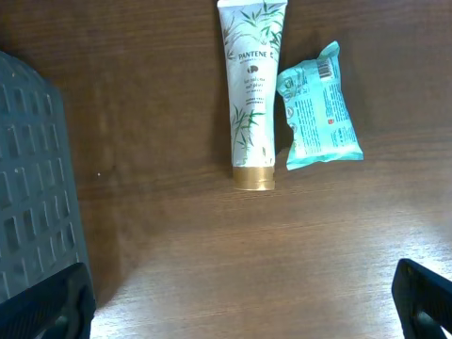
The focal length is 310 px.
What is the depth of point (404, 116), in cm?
37.1
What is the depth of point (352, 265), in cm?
40.1
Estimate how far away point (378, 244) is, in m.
0.396
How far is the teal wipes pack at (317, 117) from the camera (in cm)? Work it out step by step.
True span: about 11.2 cm
Edge pixels: (310, 60), (324, 161)
Span in pixels = sqrt((324 - 310)^2 + (161 - 60)^2) = 102 px
Depth = focal length * true span / span in pixels = 310 * 11.2 / 102 = 34.0 cm
